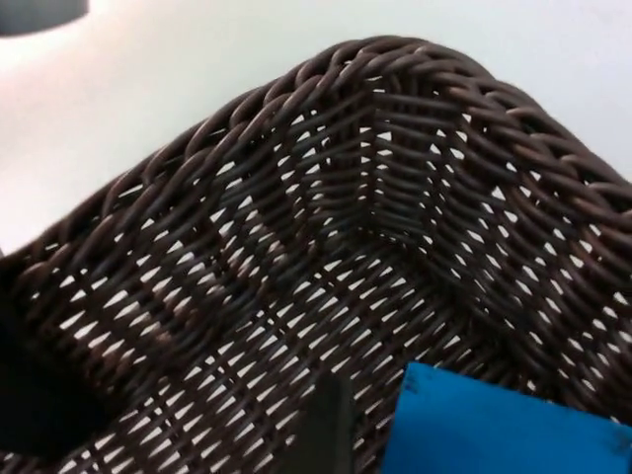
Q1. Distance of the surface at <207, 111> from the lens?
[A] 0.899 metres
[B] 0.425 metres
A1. [B] 0.425 metres

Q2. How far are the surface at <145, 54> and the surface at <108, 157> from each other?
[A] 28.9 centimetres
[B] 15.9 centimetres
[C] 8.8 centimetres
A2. [C] 8.8 centimetres

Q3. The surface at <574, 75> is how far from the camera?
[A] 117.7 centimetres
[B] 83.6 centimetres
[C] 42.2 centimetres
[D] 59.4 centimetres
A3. [C] 42.2 centimetres

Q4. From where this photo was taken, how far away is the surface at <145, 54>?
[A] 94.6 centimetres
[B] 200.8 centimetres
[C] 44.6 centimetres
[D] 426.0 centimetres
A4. [C] 44.6 centimetres

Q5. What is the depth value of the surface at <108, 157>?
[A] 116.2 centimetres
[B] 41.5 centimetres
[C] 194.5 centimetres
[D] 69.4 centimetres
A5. [B] 41.5 centimetres

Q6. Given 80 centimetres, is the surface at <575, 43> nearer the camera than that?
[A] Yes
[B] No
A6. [A] Yes

